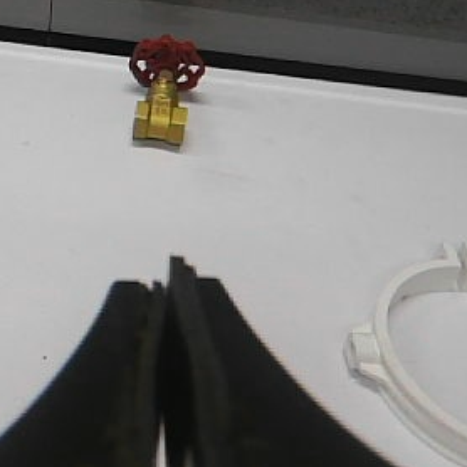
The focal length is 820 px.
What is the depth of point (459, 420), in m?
0.380
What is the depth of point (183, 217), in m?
0.489
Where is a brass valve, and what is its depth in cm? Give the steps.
Pixel: (158, 115)
Opposite edges: (140, 102), (186, 109)
Size in the image = sqrt((186 - 140)^2 + (109 - 102)^2) = 47 px
True size ≈ 3.1 cm
Distance = focal length * true size / size in the image = 820 * 3.1 / 47 = 54.1 cm
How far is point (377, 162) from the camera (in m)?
0.554
